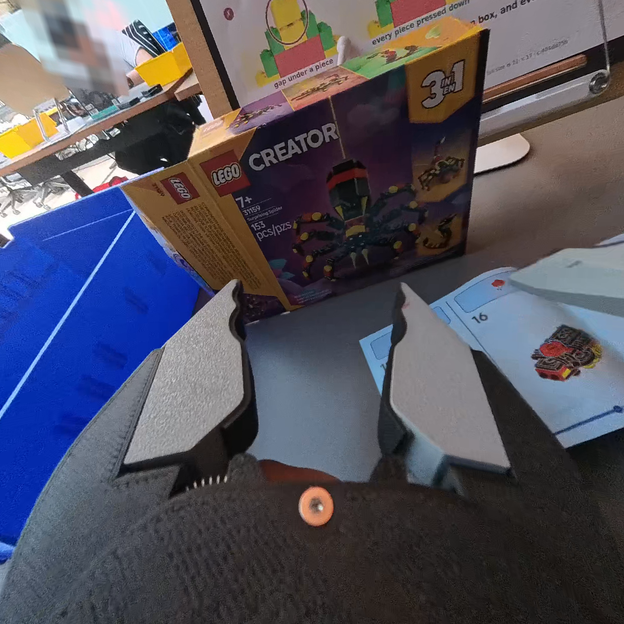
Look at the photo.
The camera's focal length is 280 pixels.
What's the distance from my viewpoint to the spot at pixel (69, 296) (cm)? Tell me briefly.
Estimated at 36.7 centimetres.

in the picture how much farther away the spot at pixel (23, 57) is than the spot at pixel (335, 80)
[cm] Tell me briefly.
Roughly 115.8 centimetres.

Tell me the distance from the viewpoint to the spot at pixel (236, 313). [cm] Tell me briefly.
10.6 centimetres.

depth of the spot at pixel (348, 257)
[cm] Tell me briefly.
About 21.4 centimetres from the camera.

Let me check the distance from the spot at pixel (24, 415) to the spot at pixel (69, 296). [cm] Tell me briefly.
Close to 28.7 centimetres.

